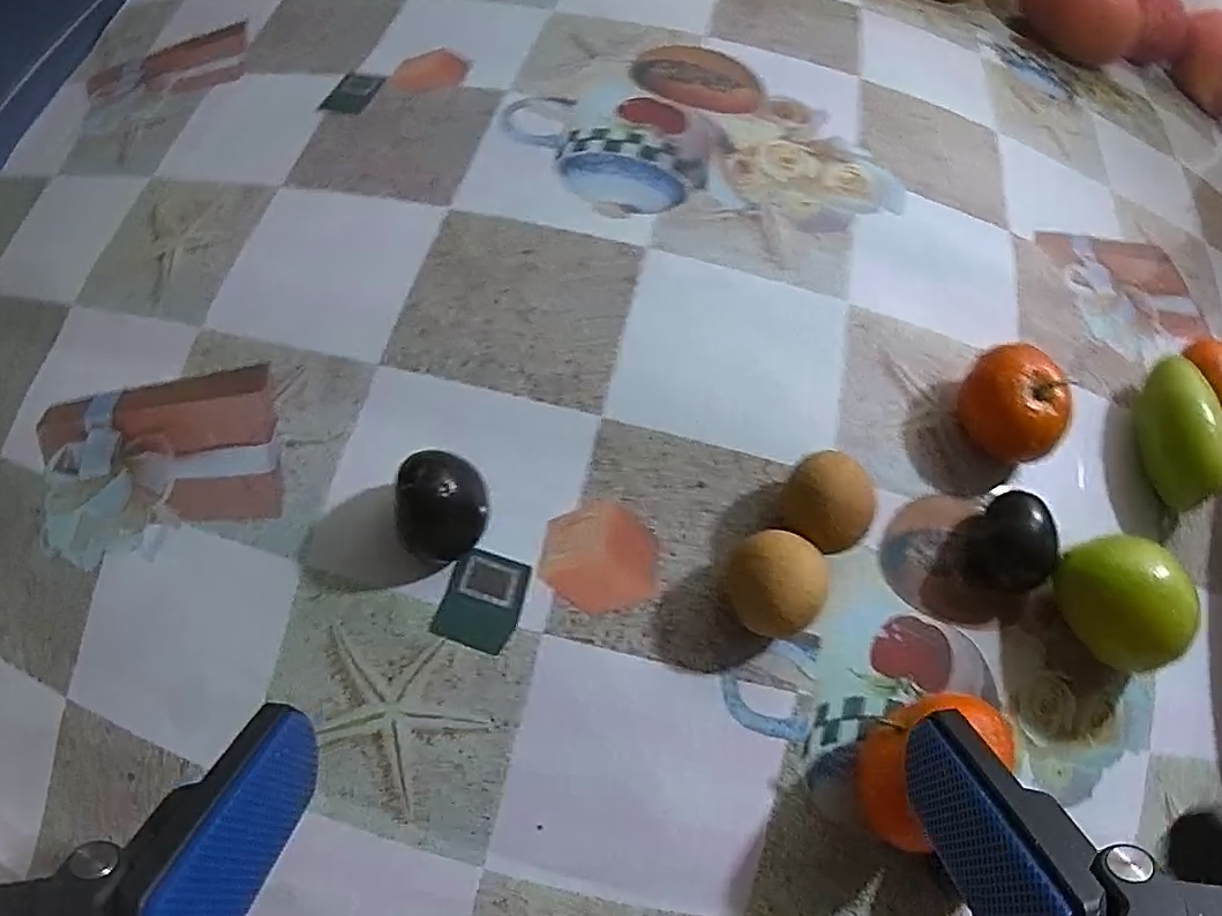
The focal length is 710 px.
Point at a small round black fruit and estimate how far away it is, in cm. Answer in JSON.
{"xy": [441, 498], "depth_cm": 16.0}
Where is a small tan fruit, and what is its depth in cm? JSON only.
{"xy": [774, 572], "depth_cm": 15.9}
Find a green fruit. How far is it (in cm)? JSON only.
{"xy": [1126, 598], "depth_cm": 15.5}
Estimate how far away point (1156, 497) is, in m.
0.197
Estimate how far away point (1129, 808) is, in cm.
16.4
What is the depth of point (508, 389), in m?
0.194
